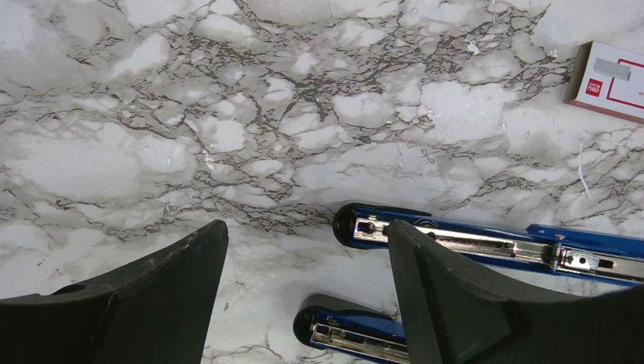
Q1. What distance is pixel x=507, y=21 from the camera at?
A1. 8.5 in.

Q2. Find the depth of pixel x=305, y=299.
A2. 9.0 in.

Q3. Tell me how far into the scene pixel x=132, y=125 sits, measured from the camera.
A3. 8.4 in.

